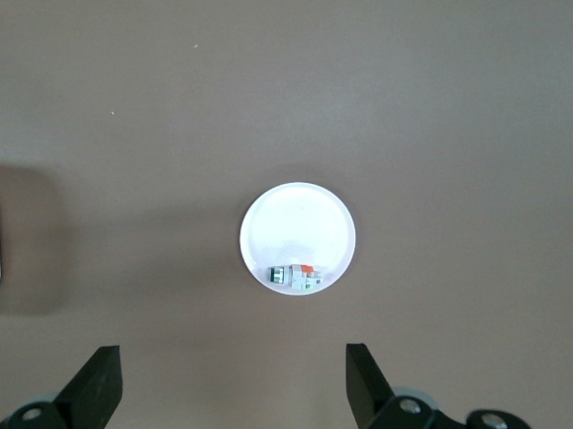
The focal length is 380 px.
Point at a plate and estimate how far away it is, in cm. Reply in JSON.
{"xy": [297, 223], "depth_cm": 62.5}
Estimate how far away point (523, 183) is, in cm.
61.1
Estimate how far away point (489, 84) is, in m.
0.589
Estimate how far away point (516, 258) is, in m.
0.630
